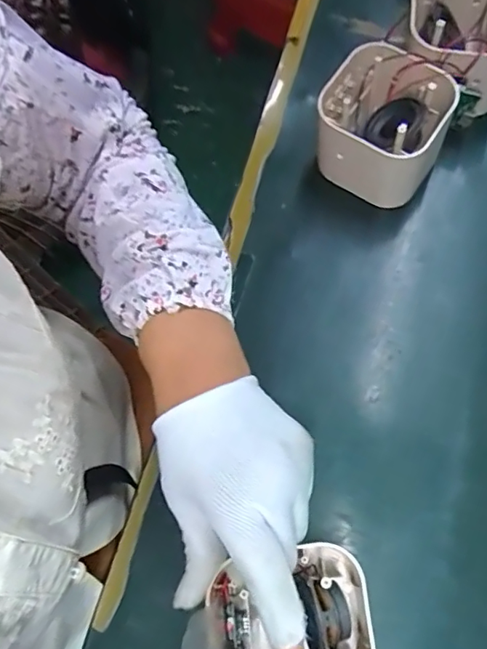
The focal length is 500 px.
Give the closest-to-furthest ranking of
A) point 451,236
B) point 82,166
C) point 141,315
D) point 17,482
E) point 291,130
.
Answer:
point 17,482
point 141,315
point 82,166
point 451,236
point 291,130

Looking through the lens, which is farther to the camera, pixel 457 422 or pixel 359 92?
pixel 359 92

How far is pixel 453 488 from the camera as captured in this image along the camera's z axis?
1.043ft

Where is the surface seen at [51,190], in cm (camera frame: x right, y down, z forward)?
(-11.7, -8.0, 35.9)

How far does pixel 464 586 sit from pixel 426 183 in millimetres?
315

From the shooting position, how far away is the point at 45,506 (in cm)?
26.6

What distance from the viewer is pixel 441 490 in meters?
0.32

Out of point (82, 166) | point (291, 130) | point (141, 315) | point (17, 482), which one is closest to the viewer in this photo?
point (17, 482)

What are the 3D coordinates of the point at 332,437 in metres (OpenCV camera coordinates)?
(0.065, 0.083, 0.344)

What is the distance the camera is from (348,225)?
0.42 metres

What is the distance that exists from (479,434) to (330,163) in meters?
0.24

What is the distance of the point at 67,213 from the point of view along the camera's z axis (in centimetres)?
38.1

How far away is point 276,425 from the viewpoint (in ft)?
0.92

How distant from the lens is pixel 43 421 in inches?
10.36

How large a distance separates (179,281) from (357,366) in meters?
0.14

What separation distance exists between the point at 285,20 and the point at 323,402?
1161mm

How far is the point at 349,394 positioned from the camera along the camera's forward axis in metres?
0.36

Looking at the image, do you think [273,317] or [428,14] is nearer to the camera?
[273,317]

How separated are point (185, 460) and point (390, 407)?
0.529ft

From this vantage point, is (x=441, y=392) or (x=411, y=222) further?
(x=411, y=222)

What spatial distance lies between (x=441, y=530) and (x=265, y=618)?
5.87 inches

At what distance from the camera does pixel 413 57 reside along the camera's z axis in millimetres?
395

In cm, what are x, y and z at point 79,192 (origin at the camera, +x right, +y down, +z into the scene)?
(-10.3, -8.2, 36.9)
